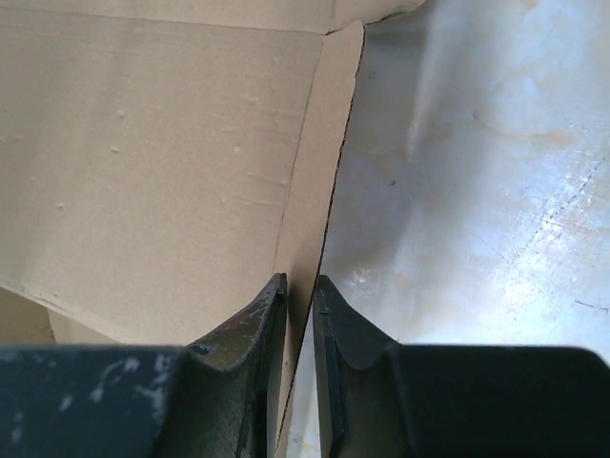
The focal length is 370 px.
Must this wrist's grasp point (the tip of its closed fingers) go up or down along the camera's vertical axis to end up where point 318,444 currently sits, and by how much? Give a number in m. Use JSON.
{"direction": "down", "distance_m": 0.133}

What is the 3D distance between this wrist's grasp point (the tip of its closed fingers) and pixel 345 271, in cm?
6.6

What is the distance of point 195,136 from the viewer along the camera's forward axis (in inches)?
8.07

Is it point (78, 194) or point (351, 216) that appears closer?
point (351, 216)

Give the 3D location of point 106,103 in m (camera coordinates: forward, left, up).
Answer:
(0.226, 0.122, 0.079)

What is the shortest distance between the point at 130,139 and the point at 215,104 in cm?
6.2

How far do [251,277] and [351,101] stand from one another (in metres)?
0.10

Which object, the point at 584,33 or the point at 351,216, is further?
the point at 351,216

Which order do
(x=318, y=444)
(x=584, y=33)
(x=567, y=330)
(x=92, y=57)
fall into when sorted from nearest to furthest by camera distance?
(x=584, y=33) < (x=567, y=330) < (x=92, y=57) < (x=318, y=444)

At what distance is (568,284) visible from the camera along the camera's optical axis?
6.55 inches

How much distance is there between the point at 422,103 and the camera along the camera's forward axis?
16.4cm

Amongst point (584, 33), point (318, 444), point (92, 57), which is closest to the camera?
point (584, 33)

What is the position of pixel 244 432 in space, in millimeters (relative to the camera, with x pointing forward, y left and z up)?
(62, 10, -34)

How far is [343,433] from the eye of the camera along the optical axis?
0.07 metres

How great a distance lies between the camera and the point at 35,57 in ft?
0.79

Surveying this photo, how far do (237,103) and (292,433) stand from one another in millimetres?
233

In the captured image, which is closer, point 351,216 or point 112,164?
point 351,216

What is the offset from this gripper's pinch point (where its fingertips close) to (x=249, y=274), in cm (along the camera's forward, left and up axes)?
(4.8, 2.6, -0.2)

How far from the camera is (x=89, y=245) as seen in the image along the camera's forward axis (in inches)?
9.15

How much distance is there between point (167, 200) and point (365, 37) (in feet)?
0.44

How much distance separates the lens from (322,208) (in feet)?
0.61

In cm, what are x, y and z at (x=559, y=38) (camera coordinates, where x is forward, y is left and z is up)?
(13.8, -9.5, 7.2)

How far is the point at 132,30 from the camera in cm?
20.8

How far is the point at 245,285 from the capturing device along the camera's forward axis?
0.648ft

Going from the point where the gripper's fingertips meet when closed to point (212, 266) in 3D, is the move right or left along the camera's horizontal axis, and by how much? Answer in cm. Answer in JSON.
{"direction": "left", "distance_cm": 4.7}

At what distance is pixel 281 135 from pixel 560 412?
175 millimetres
